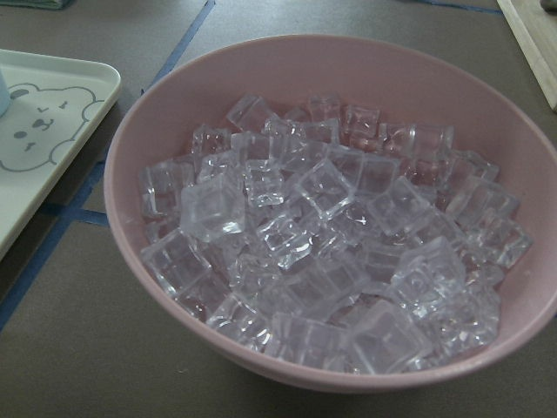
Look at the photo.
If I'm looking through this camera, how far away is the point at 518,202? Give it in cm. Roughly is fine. Approximately 20 centimeters.
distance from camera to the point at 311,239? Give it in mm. It's about 202 millimeters away.
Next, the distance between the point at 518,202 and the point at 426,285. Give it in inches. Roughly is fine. That's roughly 3 inches.
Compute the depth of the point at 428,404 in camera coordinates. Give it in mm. Close to 205 millimeters.
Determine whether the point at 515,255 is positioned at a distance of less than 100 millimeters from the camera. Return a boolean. false
